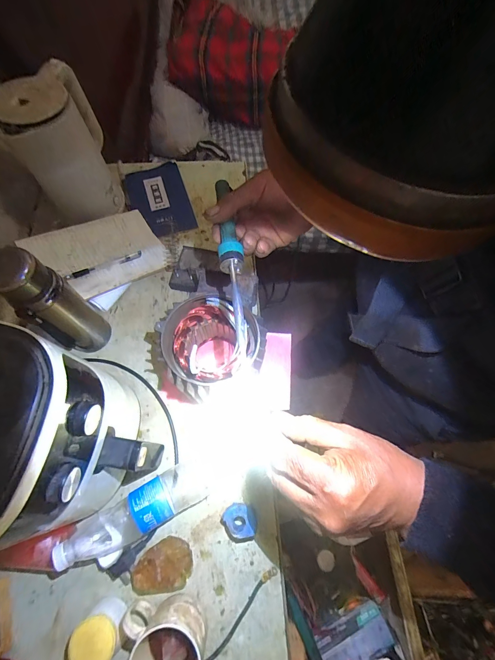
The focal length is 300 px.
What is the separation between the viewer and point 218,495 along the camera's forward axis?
490mm

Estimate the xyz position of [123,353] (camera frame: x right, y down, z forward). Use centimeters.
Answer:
(-24.0, 4.6, 58.1)

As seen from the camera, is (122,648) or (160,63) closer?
(122,648)

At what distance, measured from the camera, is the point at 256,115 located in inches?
44.90

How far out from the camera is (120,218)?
647 millimetres

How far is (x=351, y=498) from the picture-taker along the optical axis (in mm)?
208

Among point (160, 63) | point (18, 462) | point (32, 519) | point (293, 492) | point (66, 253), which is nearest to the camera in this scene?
point (293, 492)

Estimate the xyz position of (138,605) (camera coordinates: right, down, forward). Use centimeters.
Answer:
(-14.9, 37.6, 41.2)

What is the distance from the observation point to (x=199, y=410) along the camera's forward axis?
0.526 metres

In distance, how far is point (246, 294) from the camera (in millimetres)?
490

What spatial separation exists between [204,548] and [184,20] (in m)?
1.633

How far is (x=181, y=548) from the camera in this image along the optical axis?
0.444 metres

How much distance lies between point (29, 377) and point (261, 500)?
1.268 ft

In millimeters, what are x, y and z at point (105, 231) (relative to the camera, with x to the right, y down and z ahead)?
(-295, -205, 626)

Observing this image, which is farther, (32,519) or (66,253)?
(66,253)

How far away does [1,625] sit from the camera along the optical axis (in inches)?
16.58

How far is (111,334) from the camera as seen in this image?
59.2 centimetres

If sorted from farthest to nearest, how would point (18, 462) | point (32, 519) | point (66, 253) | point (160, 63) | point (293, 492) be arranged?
point (160, 63), point (66, 253), point (32, 519), point (18, 462), point (293, 492)

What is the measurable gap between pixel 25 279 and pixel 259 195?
0.310m

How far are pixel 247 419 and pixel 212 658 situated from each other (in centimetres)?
31.9

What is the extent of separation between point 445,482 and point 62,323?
51.6 centimetres

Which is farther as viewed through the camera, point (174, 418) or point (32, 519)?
point (174, 418)

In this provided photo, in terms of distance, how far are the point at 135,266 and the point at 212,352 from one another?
241 mm
